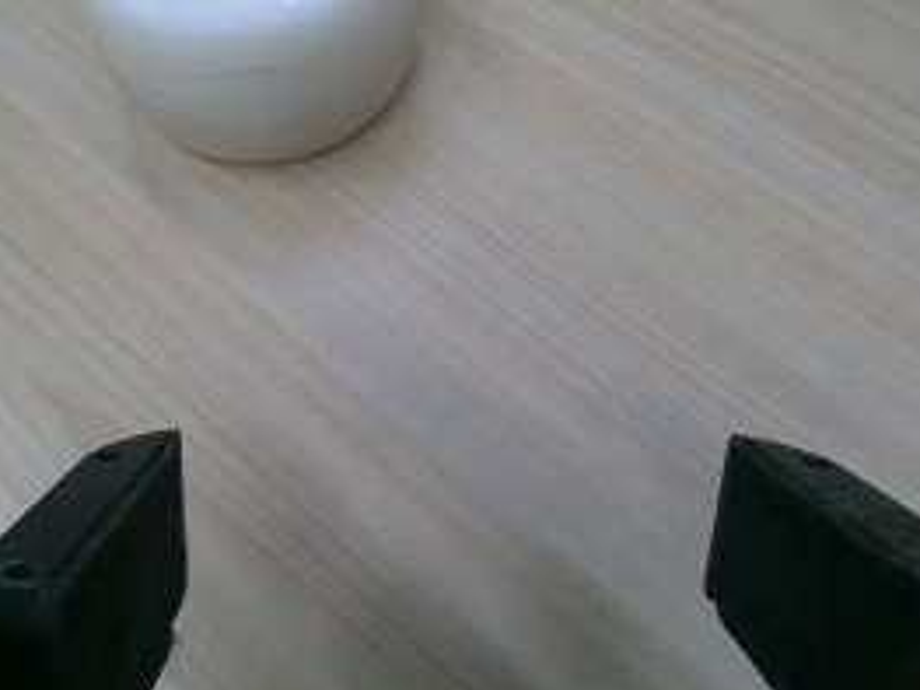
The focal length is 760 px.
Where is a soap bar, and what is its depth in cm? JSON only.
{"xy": [257, 61], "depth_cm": 12.9}
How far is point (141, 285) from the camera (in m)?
0.151
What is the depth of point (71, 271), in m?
0.152
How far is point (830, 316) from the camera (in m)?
0.144
